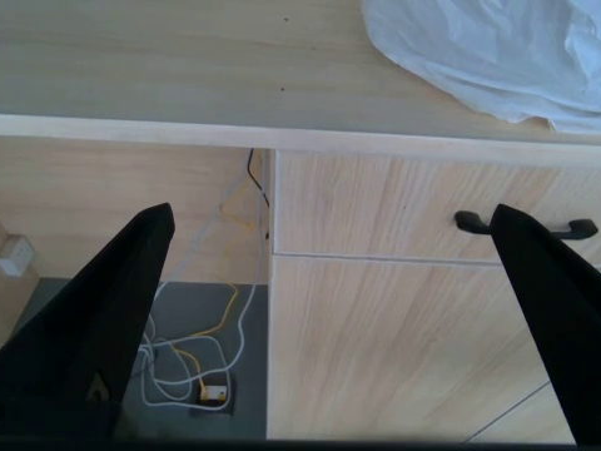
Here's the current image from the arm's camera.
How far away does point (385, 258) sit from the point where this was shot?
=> 16.9 in
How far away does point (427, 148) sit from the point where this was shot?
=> 12.7 in
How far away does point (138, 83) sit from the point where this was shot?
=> 13.4 in
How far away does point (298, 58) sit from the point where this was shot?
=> 14.8 in
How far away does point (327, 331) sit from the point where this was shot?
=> 21.4 in
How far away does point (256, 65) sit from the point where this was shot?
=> 14.4 in
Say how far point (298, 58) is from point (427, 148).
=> 5.8 in
